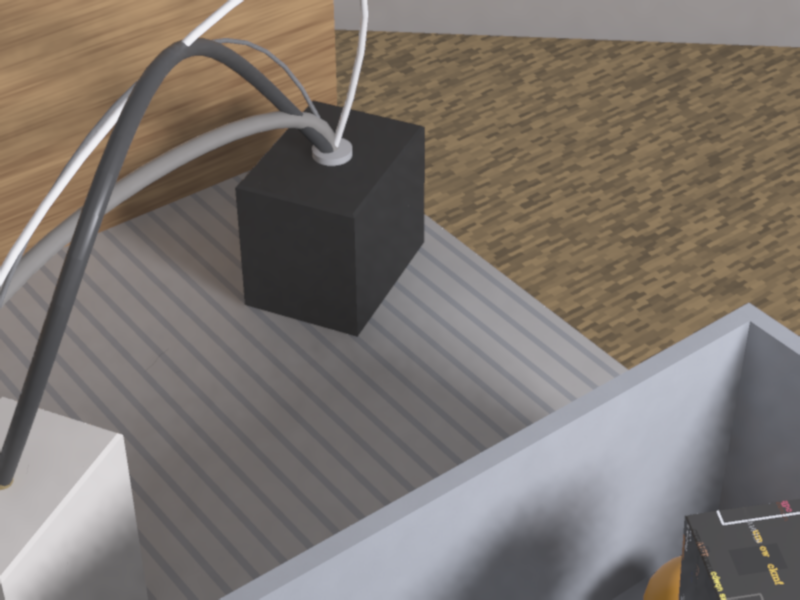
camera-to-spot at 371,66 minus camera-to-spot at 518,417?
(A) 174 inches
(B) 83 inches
B
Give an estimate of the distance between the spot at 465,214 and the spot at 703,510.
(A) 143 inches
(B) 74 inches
B
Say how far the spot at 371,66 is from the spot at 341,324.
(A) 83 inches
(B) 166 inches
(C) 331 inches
A
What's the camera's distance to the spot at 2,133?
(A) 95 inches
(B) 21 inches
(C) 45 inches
C
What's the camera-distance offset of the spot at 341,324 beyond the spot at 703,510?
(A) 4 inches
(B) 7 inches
B
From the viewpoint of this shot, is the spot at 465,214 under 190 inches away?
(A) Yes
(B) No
A
